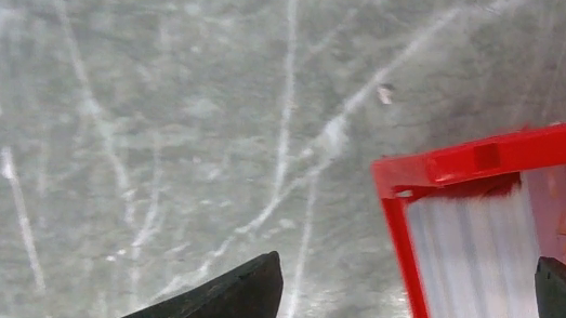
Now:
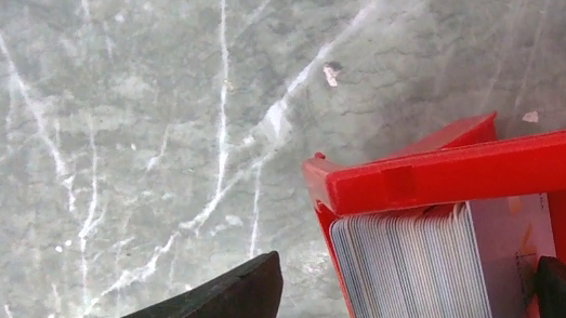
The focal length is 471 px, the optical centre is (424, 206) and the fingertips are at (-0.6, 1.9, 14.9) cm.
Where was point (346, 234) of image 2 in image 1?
[423, 212]
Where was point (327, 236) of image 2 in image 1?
[396, 221]
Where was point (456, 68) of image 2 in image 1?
[493, 88]
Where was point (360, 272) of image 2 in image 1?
[433, 244]
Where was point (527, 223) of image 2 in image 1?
[561, 208]
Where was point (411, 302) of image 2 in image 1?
[475, 268]
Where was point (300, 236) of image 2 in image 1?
[349, 235]
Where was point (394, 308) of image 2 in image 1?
[460, 275]
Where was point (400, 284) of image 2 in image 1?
[467, 254]
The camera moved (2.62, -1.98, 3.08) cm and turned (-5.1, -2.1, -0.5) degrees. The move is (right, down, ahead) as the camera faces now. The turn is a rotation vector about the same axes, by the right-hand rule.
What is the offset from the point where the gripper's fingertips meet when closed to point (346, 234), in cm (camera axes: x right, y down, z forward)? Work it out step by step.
Match in image 1: (423, 212)
Lens distortion: small
With the camera's turn undone = (423, 212) rotated by (5.1, 2.1, 0.5) degrees = (440, 170)
Disparity in x = 440 - 346 = 94 px
Pixels from centre = 440 - 424 = 16 px
Depth = (focal length * move right - pixels from centre * move ahead) / disparity = (471 * 2.62 - 16 * 3.08) / 94 = (1234.02 - 49.28) / 94 = 1184.74 / 94 = 12.6 cm
Right of the camera = (x - centre x) * depth / focal length = (346 - 424) * 12.6 / 471 = -2.1 cm
Down from the camera = (y - centre y) * depth / focal length = (234 - 206) * 12.6 / 471 = 0.7 cm
From the fingertips = (right, down, depth) - fingertips = (-2.1, 0.7, 12.6) - (-0.6, 1.9, 14.9) = (-1.5, -1.2, -2.3) cm
Between the fingers? no
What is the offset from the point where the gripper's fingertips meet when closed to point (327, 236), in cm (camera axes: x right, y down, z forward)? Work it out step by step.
Match in image 1: (396, 221)
Lens distortion: small
With the camera's turn undone = (396, 221) rotated by (5.1, 2.1, 0.5) degrees = (413, 179)
Disparity in x = 413 - 327 = 86 px
Pixels from centre = 413 - 424 = -11 px
Depth = (focal length * move right - pixels from centre * move ahead) / disparity = (471 * 2.62 - (-11) * 3.08) / 86 = (1234.02 - (-33.88)) / 86 = 1267.9 / 86 = 14.7 cm
Right of the camera = (x - centre x) * depth / focal length = (327 - 424) * 14.7 / 471 = -3.0 cm
Down from the camera = (y - centre y) * depth / focal length = (236 - 206) * 14.7 / 471 = 0.9 cm
From the fingertips = (right, down, depth) - fingertips = (-3.0, 0.9, 14.7) - (-0.6, 1.9, 14.9) = (-2.4, -1.0, -0.2) cm
Between the fingers? maybe
